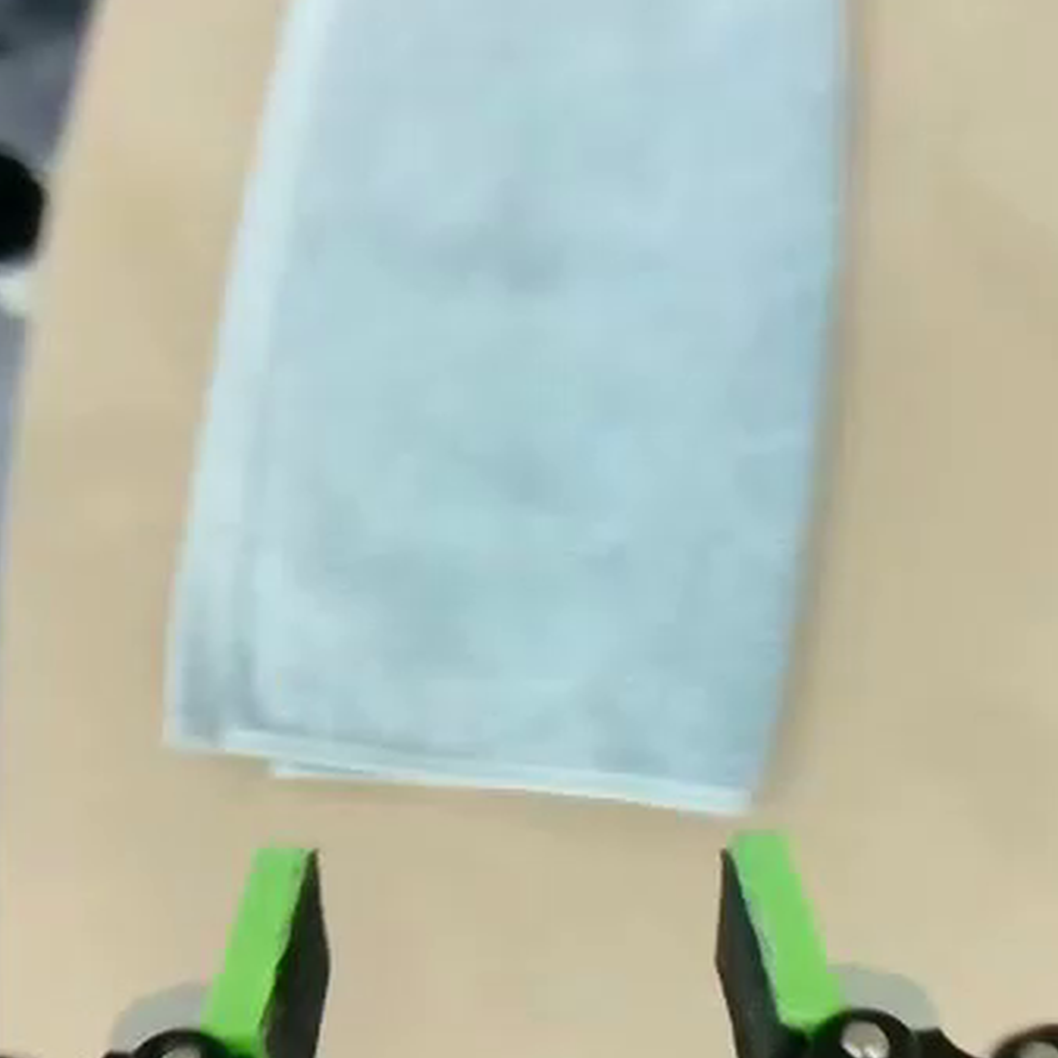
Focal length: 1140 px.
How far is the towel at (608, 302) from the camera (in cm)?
36.2
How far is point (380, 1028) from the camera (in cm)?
34.6
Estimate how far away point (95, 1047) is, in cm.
35.6
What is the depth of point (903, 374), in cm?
33.1
